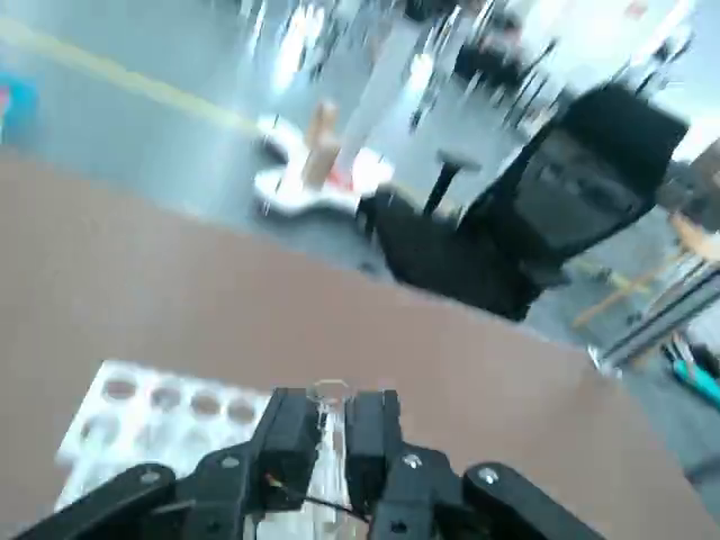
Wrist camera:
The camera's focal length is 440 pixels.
How far away does the spot at pixel (531, 28) sit from the point where this was shot in metres? -> 6.10 m
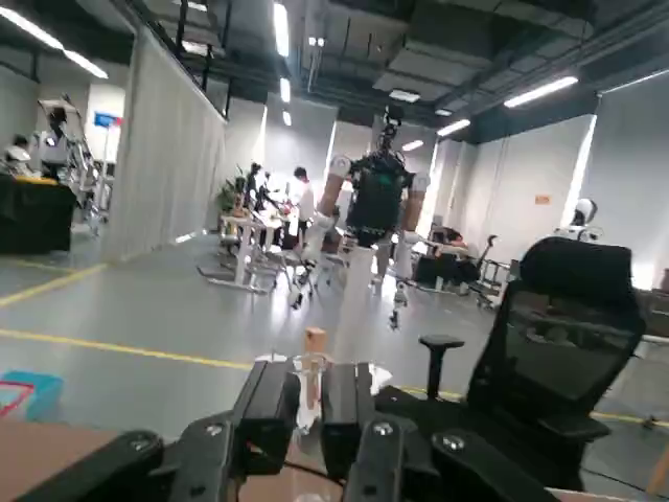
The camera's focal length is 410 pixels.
How far away does the spot at pixel (550, 80) sit from the point where this was shot in metres? -> 4.33 m
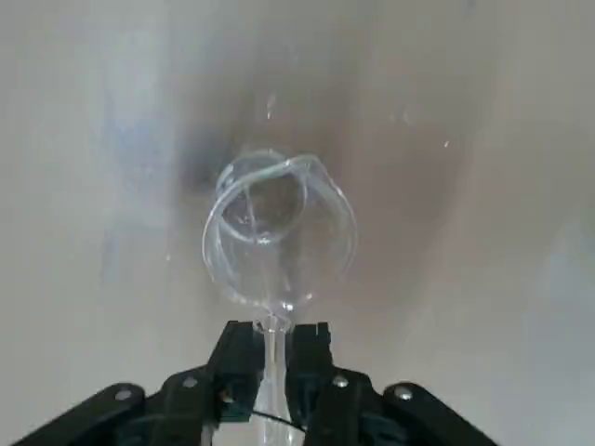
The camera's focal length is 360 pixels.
How far away does the spot at pixel (502, 353) sit from the point where this was shot in metres? -> 0.38 m
